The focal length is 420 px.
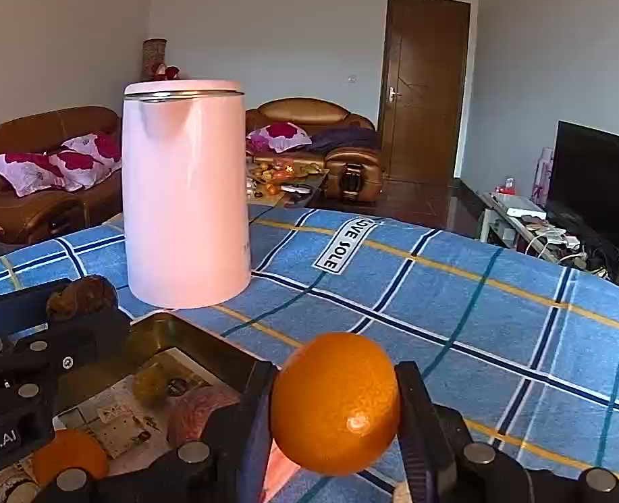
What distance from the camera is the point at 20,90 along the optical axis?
7.781 ft

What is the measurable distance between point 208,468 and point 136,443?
20.5 cm

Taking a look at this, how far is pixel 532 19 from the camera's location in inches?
92.64

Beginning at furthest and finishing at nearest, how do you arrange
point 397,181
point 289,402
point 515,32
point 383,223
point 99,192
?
1. point 397,181
2. point 515,32
3. point 99,192
4. point 383,223
5. point 289,402

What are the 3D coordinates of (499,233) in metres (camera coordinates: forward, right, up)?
(2.121, 1.043, 0.107)

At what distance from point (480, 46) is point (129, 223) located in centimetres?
424.3

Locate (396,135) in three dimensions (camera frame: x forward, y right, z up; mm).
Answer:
(4202, 909, 1231)

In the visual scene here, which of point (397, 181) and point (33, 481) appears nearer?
point (33, 481)

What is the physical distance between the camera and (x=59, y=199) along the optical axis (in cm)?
186.4

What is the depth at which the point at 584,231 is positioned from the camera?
1.528 m

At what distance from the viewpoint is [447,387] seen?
0.974ft

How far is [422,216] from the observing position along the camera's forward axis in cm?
333.1

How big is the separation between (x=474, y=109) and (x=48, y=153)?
3800 millimetres

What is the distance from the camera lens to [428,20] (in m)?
3.710

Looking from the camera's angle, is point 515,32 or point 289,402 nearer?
point 289,402

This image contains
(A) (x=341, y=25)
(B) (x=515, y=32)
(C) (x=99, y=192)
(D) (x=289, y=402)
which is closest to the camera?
(D) (x=289, y=402)

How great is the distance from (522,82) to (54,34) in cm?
370.8

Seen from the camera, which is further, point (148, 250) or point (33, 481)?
point (148, 250)

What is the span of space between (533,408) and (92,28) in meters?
4.104

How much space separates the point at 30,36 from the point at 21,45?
0.115 m

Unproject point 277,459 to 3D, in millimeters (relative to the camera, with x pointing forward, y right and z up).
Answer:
(201, -18, -110)

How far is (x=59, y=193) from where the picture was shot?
1909 millimetres

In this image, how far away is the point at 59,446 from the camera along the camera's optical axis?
0.586 ft
